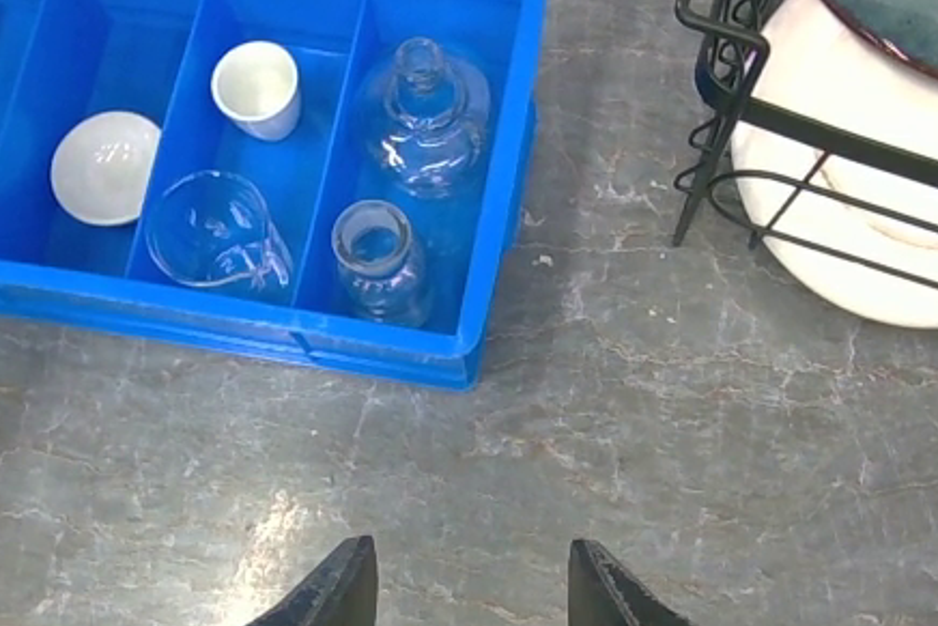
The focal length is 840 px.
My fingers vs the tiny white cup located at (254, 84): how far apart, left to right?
Just about 11.6 centimetres to the left.
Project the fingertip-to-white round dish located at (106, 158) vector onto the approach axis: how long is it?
Looks like 32.6 centimetres.
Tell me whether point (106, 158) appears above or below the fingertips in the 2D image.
Point (106, 158) appears above the fingertips in the 2D image.
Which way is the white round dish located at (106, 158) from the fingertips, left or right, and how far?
19.7 centimetres to the left, more or less.
